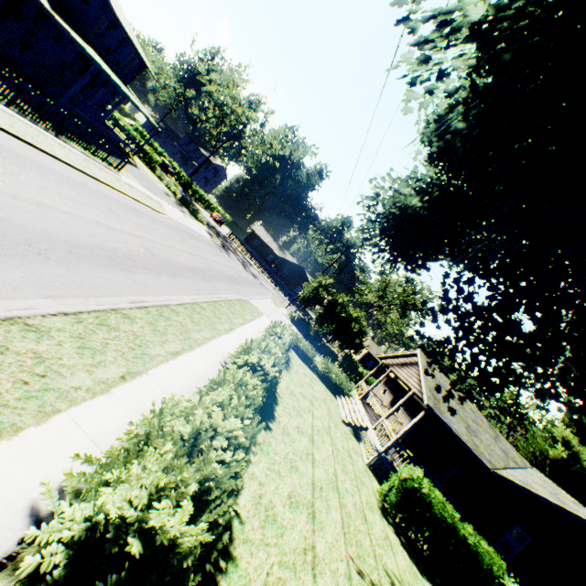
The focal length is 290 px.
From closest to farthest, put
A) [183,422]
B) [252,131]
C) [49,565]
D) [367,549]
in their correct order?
[49,565]
[183,422]
[367,549]
[252,131]

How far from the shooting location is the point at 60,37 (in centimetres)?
2156

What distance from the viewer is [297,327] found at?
35281mm

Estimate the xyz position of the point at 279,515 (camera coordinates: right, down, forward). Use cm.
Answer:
(-31, 520, 687)

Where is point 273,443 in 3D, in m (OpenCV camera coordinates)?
(-0.62, 4.73, 9.20)

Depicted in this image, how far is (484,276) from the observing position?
28.2 feet

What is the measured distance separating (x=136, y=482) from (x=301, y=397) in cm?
1225

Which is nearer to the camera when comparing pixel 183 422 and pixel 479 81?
pixel 183 422

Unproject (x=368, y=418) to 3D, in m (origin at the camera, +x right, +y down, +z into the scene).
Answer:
(5.14, 8.56, 19.92)

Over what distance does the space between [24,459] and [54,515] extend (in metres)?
0.79

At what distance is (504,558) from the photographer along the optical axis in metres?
14.7

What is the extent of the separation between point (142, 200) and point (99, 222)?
9.71 metres

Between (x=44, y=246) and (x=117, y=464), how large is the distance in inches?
244

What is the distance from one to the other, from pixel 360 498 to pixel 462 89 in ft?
43.5

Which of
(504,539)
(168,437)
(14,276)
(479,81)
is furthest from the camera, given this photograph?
(504,539)

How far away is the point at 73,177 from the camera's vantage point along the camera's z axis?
13102 mm

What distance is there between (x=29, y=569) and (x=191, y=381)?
17.0 feet

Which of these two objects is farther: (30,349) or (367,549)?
(367,549)

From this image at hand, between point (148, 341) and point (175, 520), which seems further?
point (148, 341)

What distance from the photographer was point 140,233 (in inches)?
571

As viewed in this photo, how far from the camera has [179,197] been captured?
123 ft

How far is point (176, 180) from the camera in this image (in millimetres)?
54938

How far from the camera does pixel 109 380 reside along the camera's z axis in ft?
18.7
